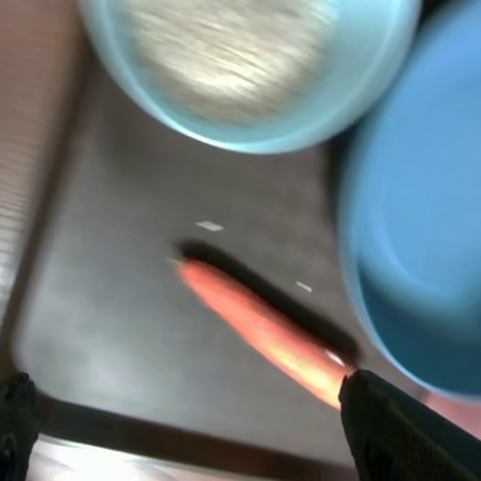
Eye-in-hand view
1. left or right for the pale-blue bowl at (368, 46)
The pale-blue bowl at (368, 46)? right.
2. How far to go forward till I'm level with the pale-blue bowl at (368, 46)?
I'd say 12.1 centimeters.
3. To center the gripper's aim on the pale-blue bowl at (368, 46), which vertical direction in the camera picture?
Nudge it up.
